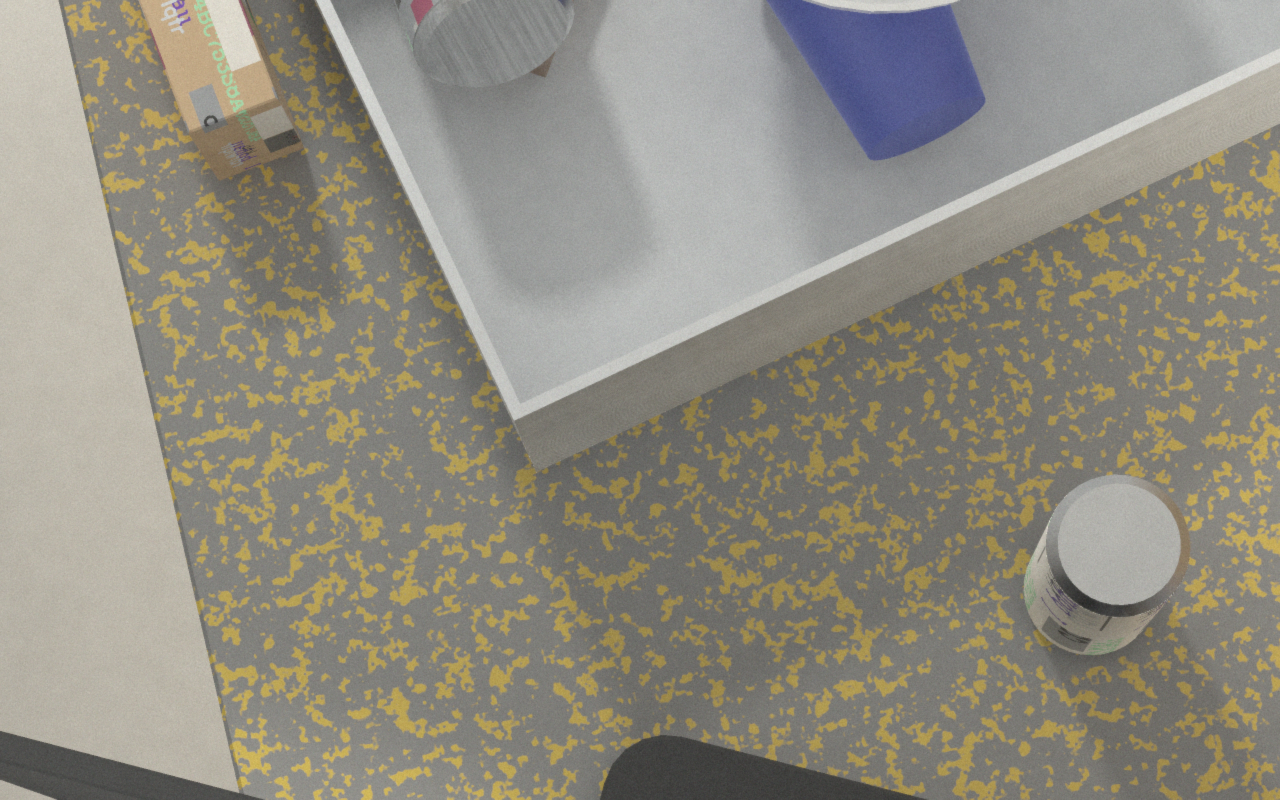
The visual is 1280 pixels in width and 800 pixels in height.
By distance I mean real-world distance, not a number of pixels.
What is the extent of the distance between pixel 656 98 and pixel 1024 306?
175 mm

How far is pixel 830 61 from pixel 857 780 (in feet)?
0.946

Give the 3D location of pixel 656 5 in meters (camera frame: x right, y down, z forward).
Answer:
(0.007, -0.165, 1.485)

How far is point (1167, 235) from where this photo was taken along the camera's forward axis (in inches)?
57.53

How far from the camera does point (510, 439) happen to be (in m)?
1.457

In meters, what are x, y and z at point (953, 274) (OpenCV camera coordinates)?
(0.129, -0.051, 1.457)

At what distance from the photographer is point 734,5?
58.40 inches

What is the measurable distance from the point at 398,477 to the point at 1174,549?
333 mm

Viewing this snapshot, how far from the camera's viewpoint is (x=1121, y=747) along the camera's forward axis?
1.424 m

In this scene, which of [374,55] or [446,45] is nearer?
[446,45]

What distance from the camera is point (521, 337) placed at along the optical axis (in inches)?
57.53

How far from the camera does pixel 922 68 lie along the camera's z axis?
140.8cm

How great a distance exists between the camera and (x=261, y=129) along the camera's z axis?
1.436 m

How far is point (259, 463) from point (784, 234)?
0.236 meters

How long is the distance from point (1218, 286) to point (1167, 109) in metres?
0.132

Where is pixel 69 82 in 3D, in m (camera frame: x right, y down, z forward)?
(-0.349, -0.194, 2.175)

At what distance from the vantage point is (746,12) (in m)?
1.483

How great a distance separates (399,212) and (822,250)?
0.579 feet

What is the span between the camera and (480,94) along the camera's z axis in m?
1.481
